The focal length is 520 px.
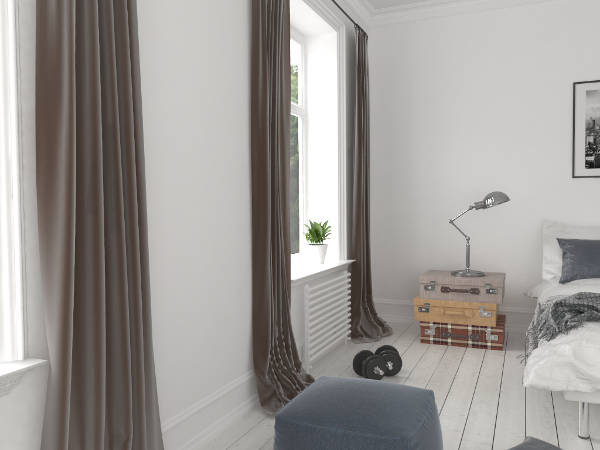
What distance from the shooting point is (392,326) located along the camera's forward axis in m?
4.93

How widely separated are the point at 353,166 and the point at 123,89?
2.93 metres

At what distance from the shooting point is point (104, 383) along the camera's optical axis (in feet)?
5.56

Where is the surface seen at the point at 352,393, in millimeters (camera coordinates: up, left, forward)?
(-650, -203, 2006)

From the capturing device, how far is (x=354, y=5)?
4.63 metres

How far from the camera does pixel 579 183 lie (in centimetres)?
443

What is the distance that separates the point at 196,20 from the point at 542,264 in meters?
3.62

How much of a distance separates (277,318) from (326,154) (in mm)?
1819

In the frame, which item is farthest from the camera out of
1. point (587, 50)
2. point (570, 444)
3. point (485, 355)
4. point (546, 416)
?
point (587, 50)

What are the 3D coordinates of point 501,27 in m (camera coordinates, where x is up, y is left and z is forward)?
(1.76, -1.79, 4.63)

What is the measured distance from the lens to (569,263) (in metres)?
3.93

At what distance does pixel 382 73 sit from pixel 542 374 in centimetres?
345

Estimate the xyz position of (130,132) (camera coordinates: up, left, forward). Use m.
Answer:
(0.32, 0.59, 1.81)

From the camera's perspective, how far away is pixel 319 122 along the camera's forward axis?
4470mm

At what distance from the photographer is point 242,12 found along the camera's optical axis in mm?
2853

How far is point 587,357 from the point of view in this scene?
95.1 inches

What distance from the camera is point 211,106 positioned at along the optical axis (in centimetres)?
258

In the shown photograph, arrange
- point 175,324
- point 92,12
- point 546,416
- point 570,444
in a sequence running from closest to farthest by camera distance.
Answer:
point 92,12, point 175,324, point 570,444, point 546,416

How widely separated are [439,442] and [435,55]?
386 cm

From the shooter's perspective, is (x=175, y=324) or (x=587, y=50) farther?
(x=587, y=50)

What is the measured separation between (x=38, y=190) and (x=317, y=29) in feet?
10.7

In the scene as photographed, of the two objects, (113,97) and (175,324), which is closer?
(113,97)

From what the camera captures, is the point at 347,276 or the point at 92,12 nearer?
the point at 92,12
